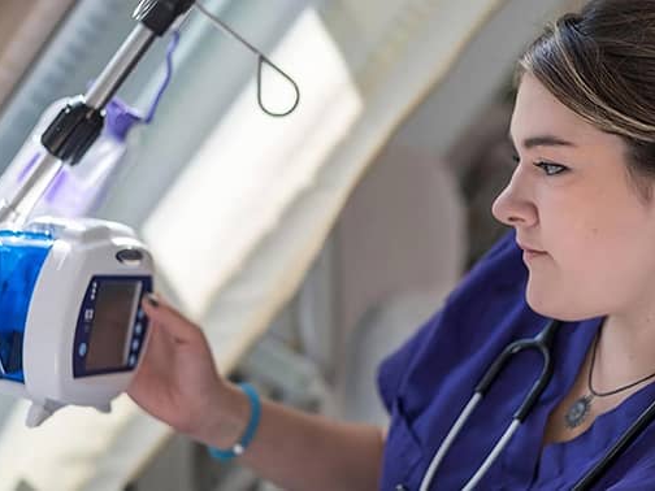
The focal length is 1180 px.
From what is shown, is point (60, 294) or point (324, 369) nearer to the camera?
point (60, 294)

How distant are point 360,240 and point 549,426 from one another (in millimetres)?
964

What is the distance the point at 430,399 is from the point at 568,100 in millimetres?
430

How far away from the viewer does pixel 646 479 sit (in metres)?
0.99

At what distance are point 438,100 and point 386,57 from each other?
1032 mm

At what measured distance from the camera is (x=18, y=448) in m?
1.19

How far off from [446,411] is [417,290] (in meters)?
0.89

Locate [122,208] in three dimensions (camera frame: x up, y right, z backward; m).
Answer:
(0.04, -0.21, -1.23)

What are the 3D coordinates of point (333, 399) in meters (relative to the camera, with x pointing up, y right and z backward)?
(-0.27, 0.01, -2.10)

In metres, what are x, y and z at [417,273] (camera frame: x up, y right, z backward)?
(-0.05, 0.17, -2.18)

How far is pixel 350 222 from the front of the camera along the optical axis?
2.11m

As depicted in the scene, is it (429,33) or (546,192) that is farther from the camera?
(429,33)

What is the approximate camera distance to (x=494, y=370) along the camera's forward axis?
126 centimetres

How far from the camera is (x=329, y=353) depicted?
2.10 meters

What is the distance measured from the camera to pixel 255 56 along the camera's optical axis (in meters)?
1.20

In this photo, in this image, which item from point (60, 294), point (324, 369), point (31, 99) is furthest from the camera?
point (324, 369)

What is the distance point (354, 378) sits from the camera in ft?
6.89

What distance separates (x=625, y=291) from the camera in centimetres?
109

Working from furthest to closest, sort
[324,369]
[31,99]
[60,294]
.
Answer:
1. [324,369]
2. [31,99]
3. [60,294]

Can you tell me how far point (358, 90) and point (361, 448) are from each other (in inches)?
17.0

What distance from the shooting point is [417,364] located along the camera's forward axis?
1.35m

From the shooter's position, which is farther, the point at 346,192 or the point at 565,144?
the point at 346,192

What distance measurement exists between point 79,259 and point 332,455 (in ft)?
1.74
